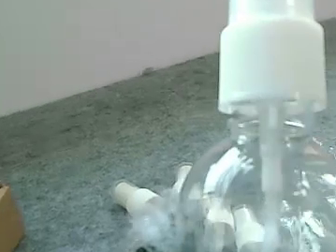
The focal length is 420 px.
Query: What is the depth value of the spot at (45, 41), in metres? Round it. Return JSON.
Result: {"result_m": 0.45}
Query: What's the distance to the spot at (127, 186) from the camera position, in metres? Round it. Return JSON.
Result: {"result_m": 0.31}
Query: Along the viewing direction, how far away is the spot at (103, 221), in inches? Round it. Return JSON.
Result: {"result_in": 12}
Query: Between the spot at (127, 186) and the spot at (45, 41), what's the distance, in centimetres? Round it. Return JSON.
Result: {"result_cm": 21}
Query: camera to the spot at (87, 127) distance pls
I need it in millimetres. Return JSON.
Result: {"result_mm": 416}
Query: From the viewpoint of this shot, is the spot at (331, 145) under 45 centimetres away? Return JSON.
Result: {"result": true}
